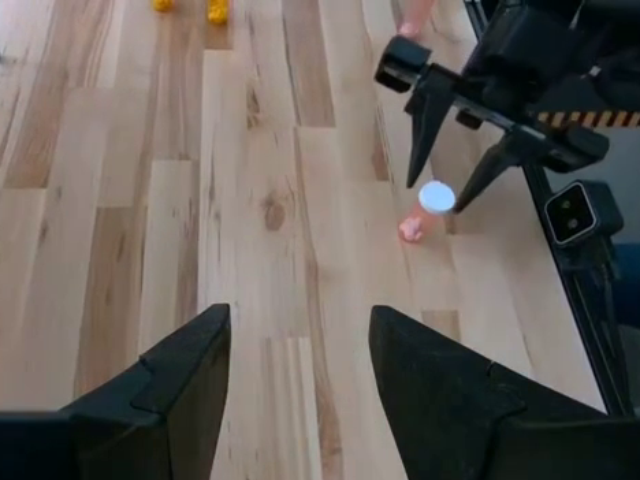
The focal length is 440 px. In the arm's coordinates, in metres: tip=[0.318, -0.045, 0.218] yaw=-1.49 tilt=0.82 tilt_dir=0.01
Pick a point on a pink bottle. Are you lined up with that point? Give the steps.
Pink bottle: pixel (436, 198)
Going straight down, the gripper lands at: (260, 424)
Error right in the image: about 0.131 m
Error up in the image: about 0.155 m
Image right, in the arm's axes = (cos(yaw), sin(yaw)) = (cos(-1.49), sin(-1.49)) = (0.081, -0.997)
Image up, in the arm's axes = (-sin(yaw), cos(yaw)) = (0.997, 0.081)
Move = error right * image right + error up * image up = 0.131 * (0.081, -0.997) + 0.155 * (0.997, 0.081) = (0.165, -0.118) m
Target = tip + move = (0.318, -0.045) + (0.165, -0.118) = (0.483, -0.163) m
Length of the move = sqrt(0.165^2 + (-0.118)^2) = 0.203 m
Lined up (within 0.02 m)? 0.203 >= 0.02, so no
